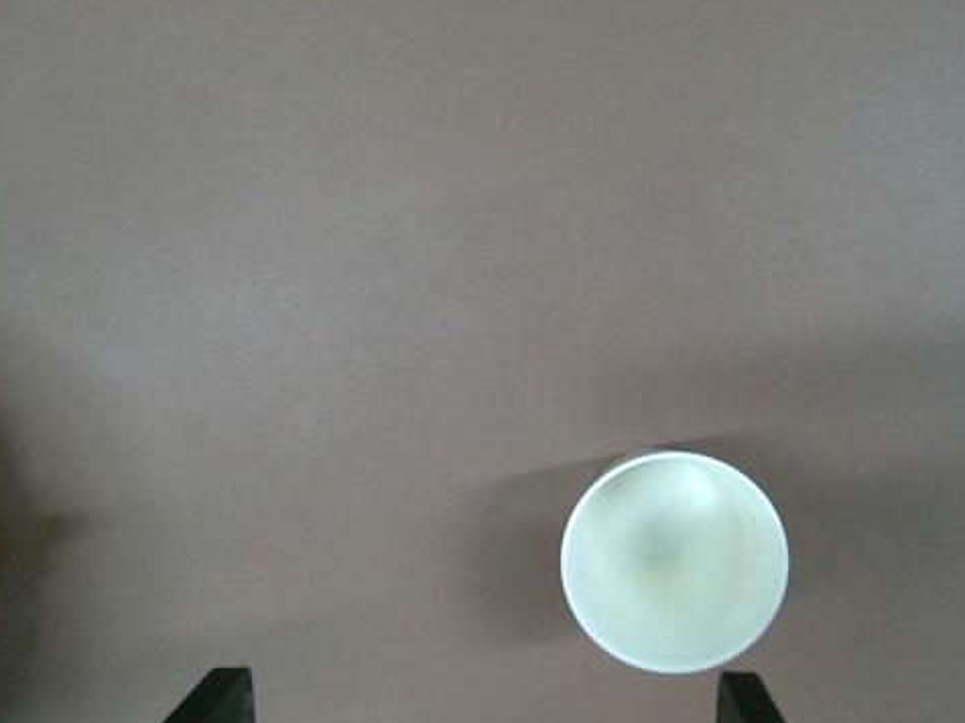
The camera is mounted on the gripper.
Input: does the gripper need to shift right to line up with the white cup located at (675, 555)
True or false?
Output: True
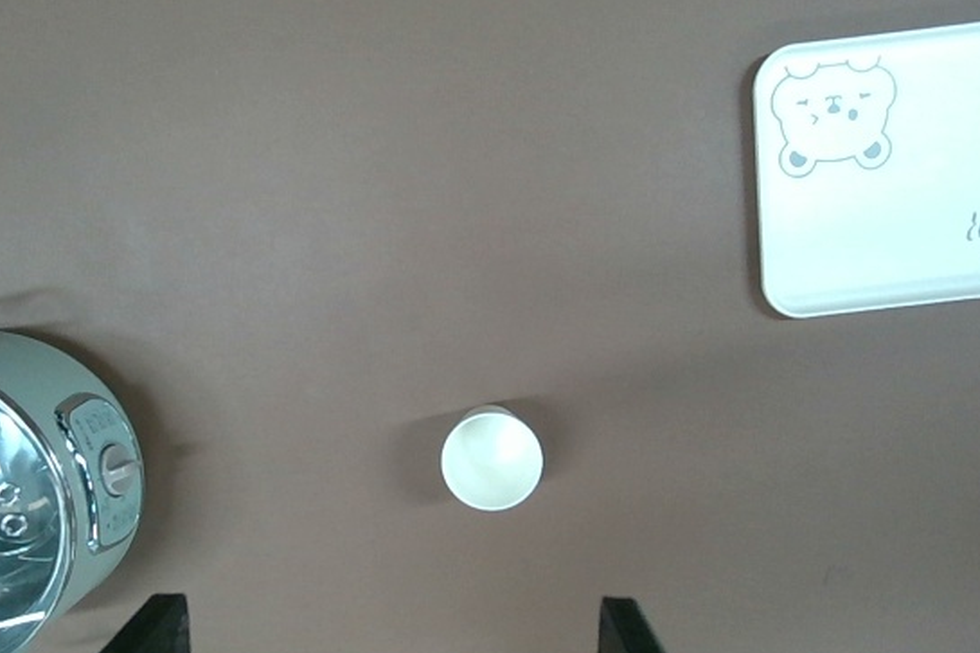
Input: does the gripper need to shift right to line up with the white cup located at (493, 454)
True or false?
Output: True
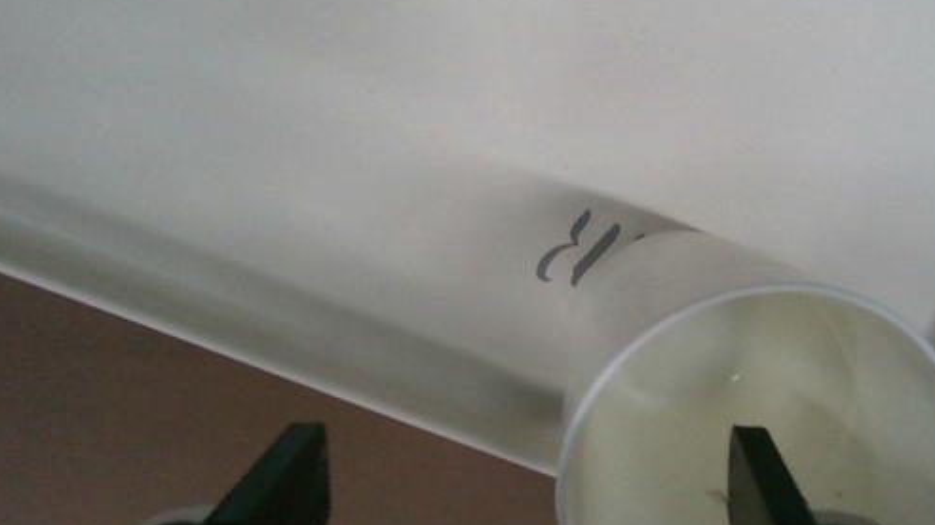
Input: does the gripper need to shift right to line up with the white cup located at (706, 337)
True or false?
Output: True
